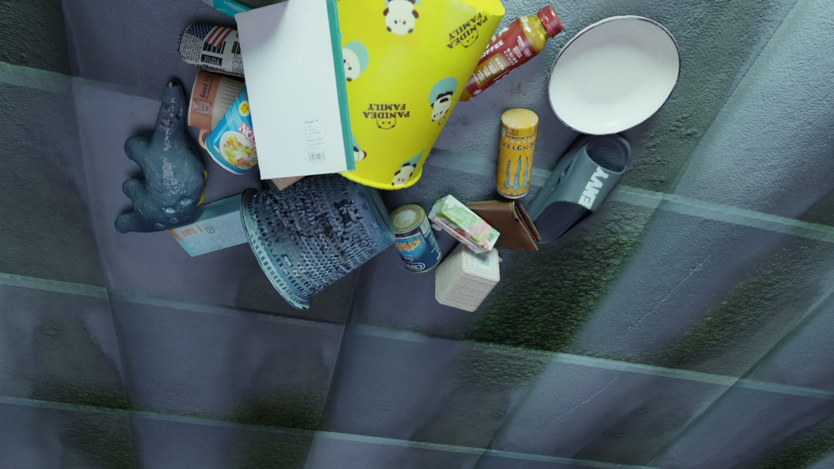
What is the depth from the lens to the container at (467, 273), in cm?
114.8
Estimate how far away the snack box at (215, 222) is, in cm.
108.6
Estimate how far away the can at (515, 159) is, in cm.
97.9
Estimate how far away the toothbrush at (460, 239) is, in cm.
114.9
